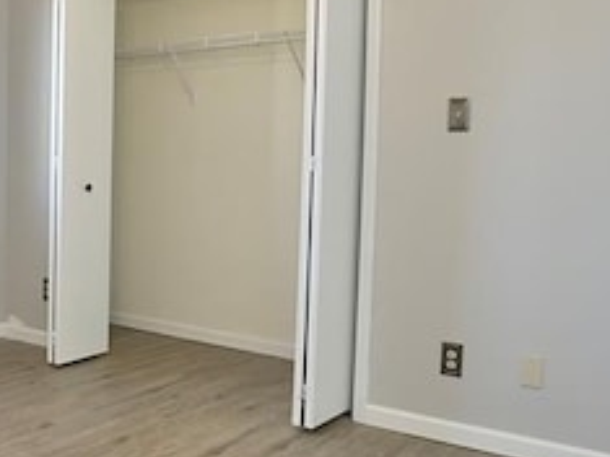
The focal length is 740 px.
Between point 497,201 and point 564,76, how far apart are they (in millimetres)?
519

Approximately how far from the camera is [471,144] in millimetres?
3213

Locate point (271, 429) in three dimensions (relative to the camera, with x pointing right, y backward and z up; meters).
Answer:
(-0.17, -3.22, -0.85)

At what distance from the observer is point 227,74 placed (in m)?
4.69

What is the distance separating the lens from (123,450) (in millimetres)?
2805

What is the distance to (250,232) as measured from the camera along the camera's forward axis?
15.3 ft

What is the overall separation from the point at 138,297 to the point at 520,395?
2734mm

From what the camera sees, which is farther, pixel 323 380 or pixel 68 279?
pixel 68 279

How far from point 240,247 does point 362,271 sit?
144 centimetres

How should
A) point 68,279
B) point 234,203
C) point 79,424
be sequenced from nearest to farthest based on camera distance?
point 79,424
point 68,279
point 234,203

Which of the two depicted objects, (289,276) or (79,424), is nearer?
(79,424)

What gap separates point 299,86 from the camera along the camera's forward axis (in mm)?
4483

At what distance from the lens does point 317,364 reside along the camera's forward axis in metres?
3.22

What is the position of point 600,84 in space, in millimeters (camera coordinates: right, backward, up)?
(1027, -3003, 528)

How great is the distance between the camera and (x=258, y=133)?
4618 millimetres

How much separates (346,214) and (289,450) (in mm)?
1023

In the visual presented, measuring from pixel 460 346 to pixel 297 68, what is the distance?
6.56 ft

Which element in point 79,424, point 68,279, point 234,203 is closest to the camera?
point 79,424

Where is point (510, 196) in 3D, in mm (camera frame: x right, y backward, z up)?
(756, -3152, 130)

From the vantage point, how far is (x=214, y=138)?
15.6 ft

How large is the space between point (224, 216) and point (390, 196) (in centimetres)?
164

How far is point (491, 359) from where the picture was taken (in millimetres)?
3206
